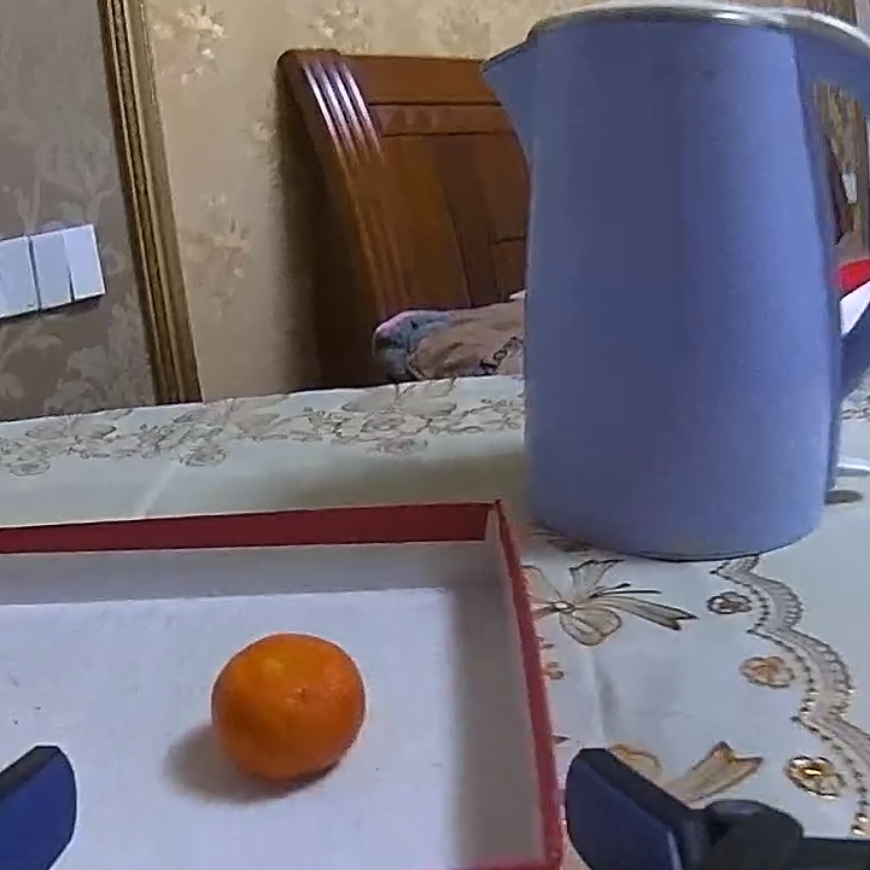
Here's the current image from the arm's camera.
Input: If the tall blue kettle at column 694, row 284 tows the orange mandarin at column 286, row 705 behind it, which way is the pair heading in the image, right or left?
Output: right
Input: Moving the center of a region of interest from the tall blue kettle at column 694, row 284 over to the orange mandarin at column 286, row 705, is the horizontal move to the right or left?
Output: left
